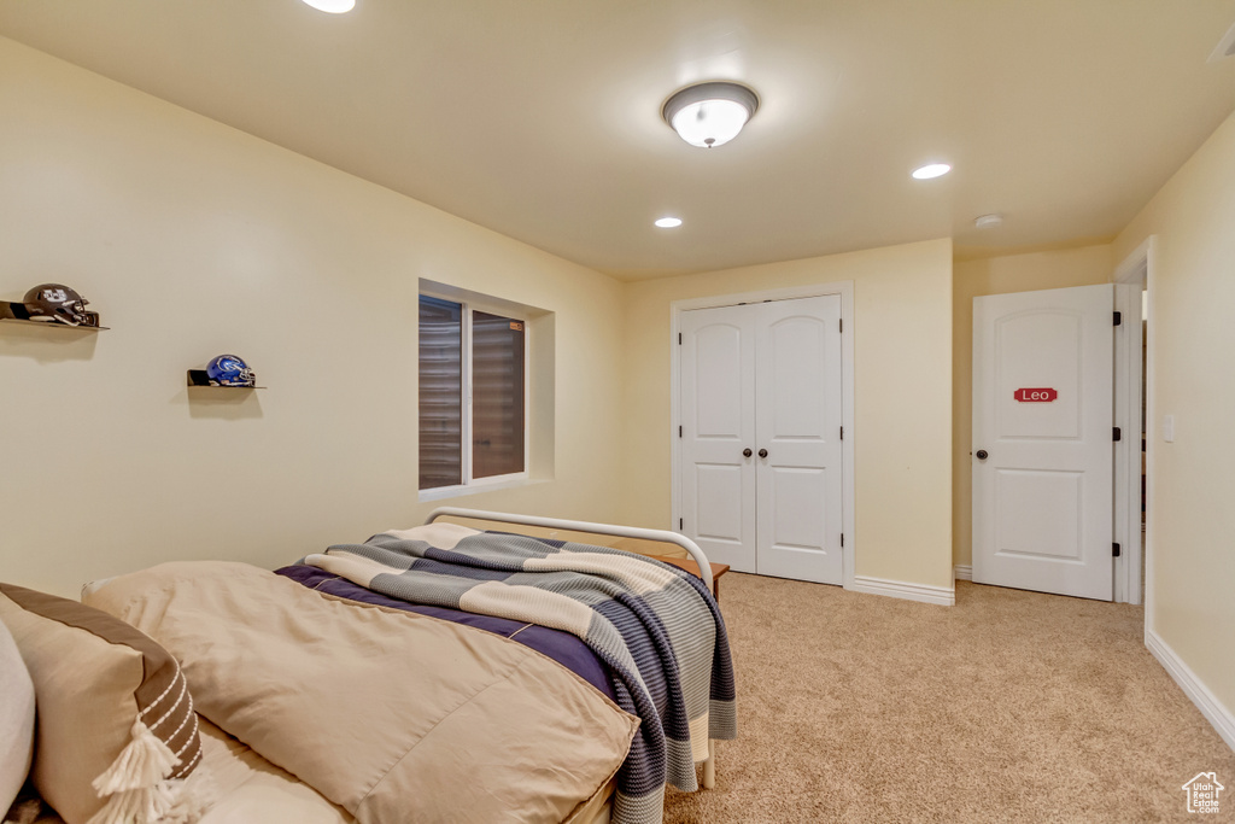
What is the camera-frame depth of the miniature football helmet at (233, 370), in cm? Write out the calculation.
Edges: (205, 372), (253, 373)
Actual size across the line of sight ≈ 17.6 cm
Size in pixels = √((253 − 205)² + (373 − 372)²) = 48 px
Focal length ≈ 560 px
Depth = focal length × actual size / size in pixels = 560 × 17.6 / 48 = 205.3 cm
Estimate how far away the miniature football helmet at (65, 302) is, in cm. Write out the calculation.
Edges: (23, 302), (96, 313)
Actual size across the line of sight ≈ 22.0 cm
Size in pixels = √((96 − 23)² + (313 − 302)²) = 74 px
Depth = focal length × actual size / size in pixels = 560 × 22.0 / 74 = 166.5 cm
